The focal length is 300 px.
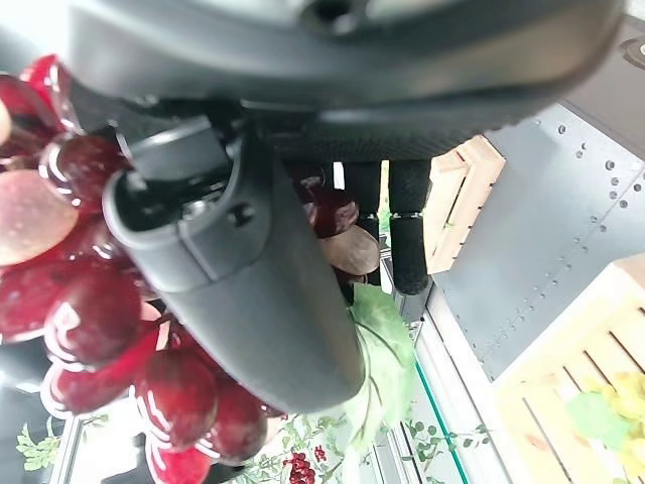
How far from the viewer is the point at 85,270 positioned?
0.267 feet

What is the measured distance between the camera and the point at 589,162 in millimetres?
415

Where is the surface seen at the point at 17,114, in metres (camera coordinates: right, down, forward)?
(-0.086, -0.039, 0.085)

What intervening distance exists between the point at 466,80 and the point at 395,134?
0.65 inches

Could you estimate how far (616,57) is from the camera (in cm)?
49.1

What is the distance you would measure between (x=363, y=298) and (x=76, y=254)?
8.7 centimetres

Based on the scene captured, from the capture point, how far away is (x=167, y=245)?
49 mm

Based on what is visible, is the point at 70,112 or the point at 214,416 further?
the point at 214,416

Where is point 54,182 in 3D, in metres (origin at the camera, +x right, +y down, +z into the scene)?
(-0.067, -0.017, 0.076)

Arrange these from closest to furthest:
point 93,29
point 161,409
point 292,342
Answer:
point 93,29 < point 292,342 < point 161,409

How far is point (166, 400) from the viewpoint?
3.35 inches

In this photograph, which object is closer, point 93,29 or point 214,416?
point 93,29

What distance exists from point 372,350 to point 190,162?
0.267 ft

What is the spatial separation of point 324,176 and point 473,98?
76 millimetres

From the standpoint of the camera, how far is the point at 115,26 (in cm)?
3.9

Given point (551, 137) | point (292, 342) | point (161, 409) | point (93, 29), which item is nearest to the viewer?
point (93, 29)

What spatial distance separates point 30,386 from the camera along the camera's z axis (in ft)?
0.329

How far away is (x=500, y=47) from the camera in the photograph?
0.142 feet

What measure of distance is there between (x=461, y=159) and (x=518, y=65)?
1.970ft

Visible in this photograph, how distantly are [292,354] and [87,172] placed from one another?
68 mm

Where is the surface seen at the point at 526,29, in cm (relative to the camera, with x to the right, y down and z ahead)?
(2.9, -3.1, 4.2)

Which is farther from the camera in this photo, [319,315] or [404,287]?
[404,287]

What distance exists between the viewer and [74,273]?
81 millimetres
